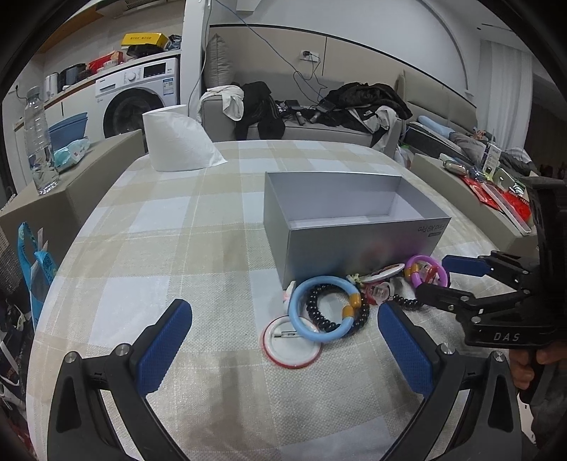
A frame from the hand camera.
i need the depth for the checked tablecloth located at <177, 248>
It's roughly 0.206 m from the lens.

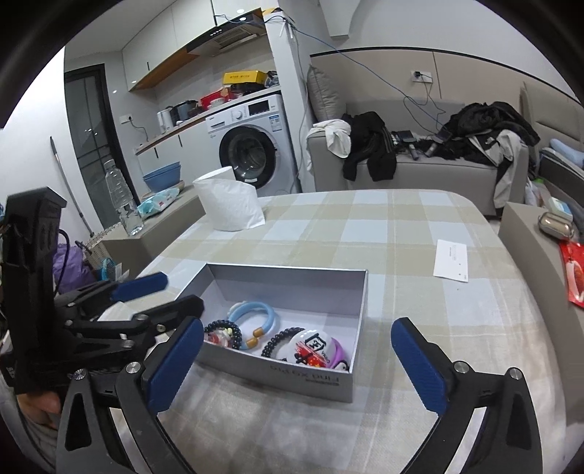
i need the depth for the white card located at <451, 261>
It's roughly 0.254 m from the lens.

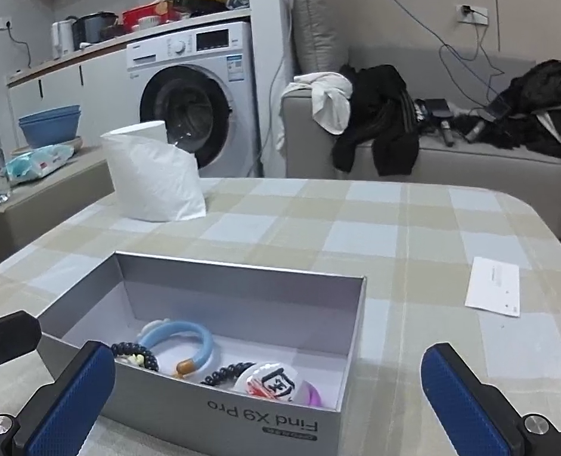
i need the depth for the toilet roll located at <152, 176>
It's roughly 0.463 m from the lens.

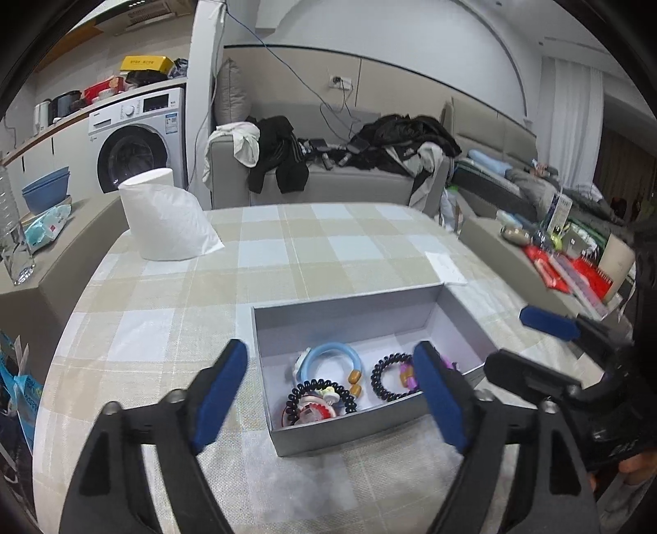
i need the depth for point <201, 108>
It's roughly 0.943 m from the lens.

